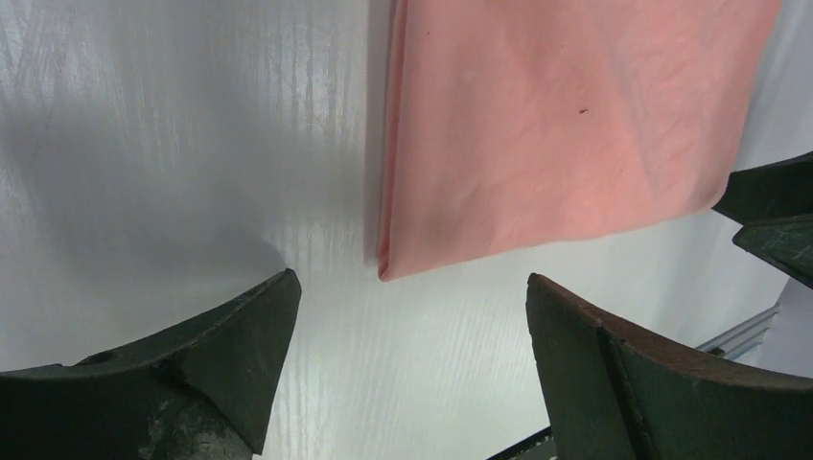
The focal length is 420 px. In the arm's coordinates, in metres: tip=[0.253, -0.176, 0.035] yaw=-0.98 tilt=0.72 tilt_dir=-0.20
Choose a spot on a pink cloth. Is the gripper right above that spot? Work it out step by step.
Pink cloth: pixel (569, 101)
Spot straight below the gripper: (381, 259)
Gap right in the image ≈ 0.079 m
Gap up in the image ≈ 0.059 m
Image right, in the arm's axes = (cos(yaw), sin(yaw)) = (cos(-0.98), sin(-0.98)) = (0.557, -0.830)
Image up, in the arm's axes = (-sin(yaw), cos(yaw)) = (0.830, 0.557)
Move = gap right × image right + gap up × image up = 0.079 × (0.557, -0.830) + 0.059 × (0.830, 0.557) = (0.093, -0.033) m
New position = tip + move = (0.253, -0.176) + (0.093, -0.033) = (0.346, -0.209) m
Distance to move = √(0.093² + (-0.033)²) = 0.099 m
Lined up (within 0.02 m)? 0.099 ≥ 0.02, so no
